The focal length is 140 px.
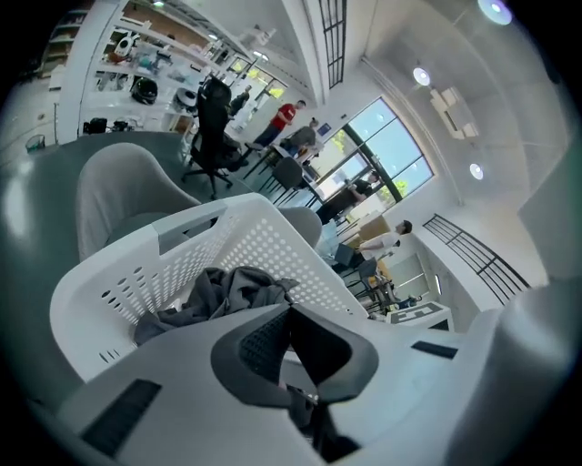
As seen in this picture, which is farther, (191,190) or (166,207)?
(191,190)

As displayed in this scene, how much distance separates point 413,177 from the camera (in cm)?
381.1

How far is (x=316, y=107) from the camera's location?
3618 mm

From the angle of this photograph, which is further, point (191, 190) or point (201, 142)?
point (191, 190)

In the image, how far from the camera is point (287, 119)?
281.4cm

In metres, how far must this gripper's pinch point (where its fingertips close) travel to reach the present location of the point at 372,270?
2.828

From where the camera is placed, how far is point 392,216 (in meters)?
4.338

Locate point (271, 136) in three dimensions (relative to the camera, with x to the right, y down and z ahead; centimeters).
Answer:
(-48.4, -251.7, 310.3)

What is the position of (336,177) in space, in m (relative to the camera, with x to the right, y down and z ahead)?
(1.653, -2.042, 4.541)

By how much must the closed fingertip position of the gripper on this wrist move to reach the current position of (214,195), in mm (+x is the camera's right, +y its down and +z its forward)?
(-921, -526, 1391)

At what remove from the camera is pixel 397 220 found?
432.6 centimetres

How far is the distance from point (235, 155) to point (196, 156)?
0.416 metres

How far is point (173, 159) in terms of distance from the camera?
4.422 ft

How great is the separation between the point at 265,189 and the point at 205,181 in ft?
3.680

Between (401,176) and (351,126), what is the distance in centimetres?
247.1

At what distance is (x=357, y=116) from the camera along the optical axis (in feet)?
11.587

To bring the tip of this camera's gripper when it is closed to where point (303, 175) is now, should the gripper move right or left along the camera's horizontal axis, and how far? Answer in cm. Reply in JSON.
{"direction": "right", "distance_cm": 18.7}

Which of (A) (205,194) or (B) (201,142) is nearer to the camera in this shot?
(B) (201,142)

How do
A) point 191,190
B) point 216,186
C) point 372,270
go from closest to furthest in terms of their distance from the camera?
point 191,190 → point 216,186 → point 372,270

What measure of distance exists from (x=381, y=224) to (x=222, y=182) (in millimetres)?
3838

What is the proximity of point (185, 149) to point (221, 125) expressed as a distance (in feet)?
4.385

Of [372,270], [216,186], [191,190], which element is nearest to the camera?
[191,190]

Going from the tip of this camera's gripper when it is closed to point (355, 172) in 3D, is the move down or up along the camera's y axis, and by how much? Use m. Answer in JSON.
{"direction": "up", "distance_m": 2.222}

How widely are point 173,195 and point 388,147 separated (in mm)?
5817

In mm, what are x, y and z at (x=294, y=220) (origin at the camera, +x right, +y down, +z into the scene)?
(29, -104, 1032)

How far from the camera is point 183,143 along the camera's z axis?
158.1 centimetres

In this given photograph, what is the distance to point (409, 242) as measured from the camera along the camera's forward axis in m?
4.370
